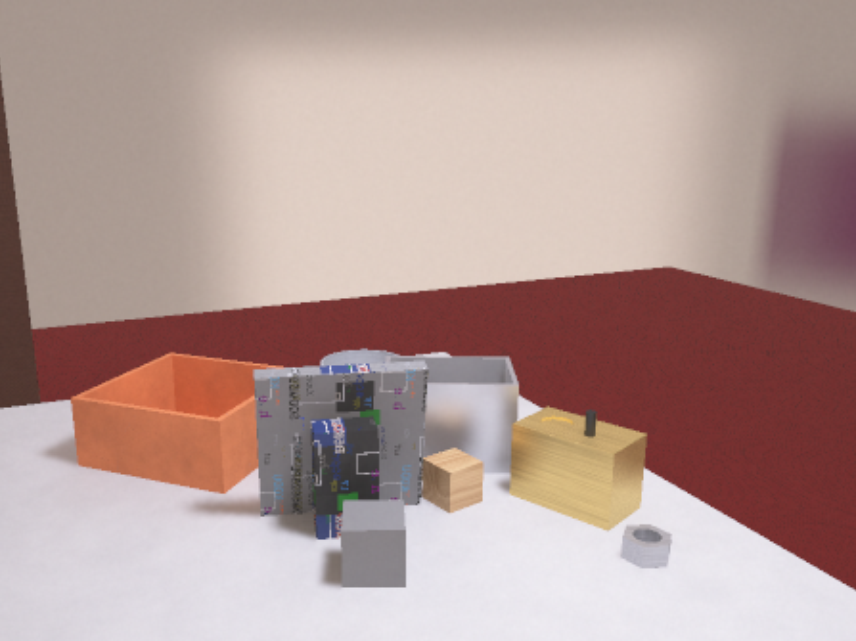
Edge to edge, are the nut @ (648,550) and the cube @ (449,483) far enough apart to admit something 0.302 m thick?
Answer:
no
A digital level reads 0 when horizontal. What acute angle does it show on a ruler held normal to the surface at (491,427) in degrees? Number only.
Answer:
0
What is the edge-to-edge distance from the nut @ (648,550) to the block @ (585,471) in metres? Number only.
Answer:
0.027
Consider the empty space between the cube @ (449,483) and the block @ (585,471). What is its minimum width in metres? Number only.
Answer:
0.033
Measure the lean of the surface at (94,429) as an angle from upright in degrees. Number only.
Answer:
0
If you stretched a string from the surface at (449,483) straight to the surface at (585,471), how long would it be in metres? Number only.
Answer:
0.128
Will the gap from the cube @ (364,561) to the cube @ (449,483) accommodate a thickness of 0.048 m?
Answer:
yes
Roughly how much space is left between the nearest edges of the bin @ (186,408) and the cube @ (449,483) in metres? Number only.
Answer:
0.192
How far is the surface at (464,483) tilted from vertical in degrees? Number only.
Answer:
0
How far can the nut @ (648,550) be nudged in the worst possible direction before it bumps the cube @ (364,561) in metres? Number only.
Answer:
0.190
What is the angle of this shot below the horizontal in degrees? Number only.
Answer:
15
